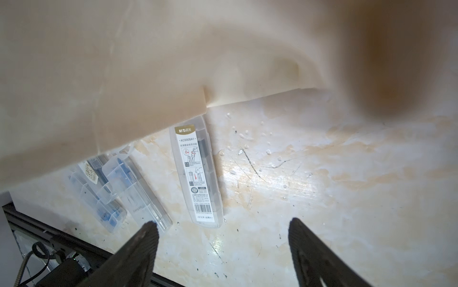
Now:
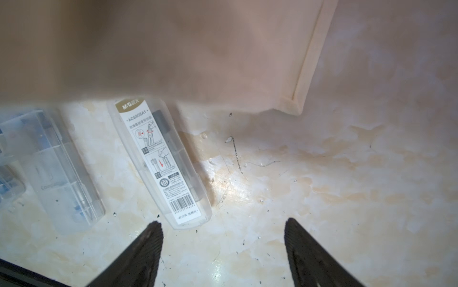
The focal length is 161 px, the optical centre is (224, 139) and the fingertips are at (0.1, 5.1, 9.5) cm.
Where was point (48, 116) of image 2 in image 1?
[126, 165]
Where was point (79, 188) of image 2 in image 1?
[152, 208]
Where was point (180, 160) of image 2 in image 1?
[209, 179]
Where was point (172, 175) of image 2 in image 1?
[200, 187]
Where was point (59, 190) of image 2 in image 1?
[142, 211]
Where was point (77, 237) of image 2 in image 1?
[161, 242]
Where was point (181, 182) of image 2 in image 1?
[206, 194]
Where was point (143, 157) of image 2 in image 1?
[184, 168]
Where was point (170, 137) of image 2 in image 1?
[206, 161]
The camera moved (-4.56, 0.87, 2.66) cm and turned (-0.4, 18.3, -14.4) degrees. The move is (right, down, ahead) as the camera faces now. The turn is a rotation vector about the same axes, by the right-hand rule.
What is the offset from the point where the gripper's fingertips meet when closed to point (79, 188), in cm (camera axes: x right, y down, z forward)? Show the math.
In image 1: (152, 208)
Lens distortion: small, but non-square pixels can throw off triangulation
Estimated depth ~ 15.6 cm
Right of the camera ~ -14.1 cm
Down from the camera ~ 4.4 cm
Offset = (right, down, depth) - fingertips = (-14.1, 4.4, 15.6) - (0.1, 5.1, 9.5) = (-14.2, -0.7, 6.1) cm
Would closing now pinch that exact spot? no
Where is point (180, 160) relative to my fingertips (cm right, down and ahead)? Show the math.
In image 1: (209, 179)
Lens distortion: small
Corrected for the turn = (209, 179) rotated by (0.4, -18.3, 14.4) degrees = (143, 169)
Shift in x = 143 - 180 = -37 px
Pixels from centre = 143 - 224 = -81 px
Depth = (focal length * move right - pixels from centre * move ahead) / shift = (161 * (-4.56) - (-81) * 2.66) / (-37) = (-734.16 - (-215.46)) / (-37) = -518.7 / (-37) = 14.0 cm
Right of the camera = (x - centre x) * depth / focal length = (180 - 224) * 14.0 / 161 = -3.8 cm
Down from the camera = (y - centre y) * depth / focal length = (160 - 139) * 14.0 / 161 = 1.8 cm
Offset = (right, down, depth) - fingertips = (-3.8, 1.8, 14.0) - (0.1, 5.1, 9.5) = (-3.9, -3.3, 4.5) cm
Would closing now pinch that exact spot? no
